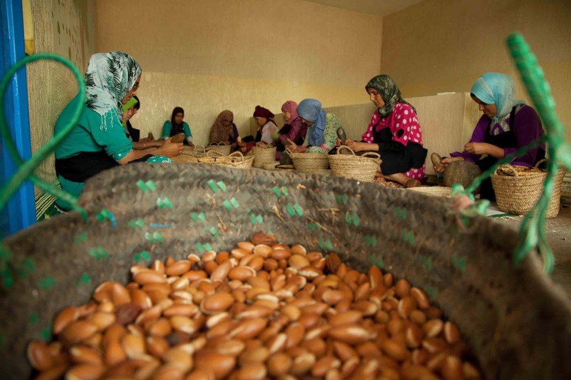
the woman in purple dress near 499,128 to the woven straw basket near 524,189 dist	57cm.
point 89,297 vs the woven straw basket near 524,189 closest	Point 89,297.
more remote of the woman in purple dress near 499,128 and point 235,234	The woman in purple dress near 499,128.
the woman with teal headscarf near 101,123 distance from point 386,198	135cm.
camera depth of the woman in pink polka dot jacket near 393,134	316cm.
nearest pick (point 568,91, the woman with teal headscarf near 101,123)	The woman with teal headscarf near 101,123.
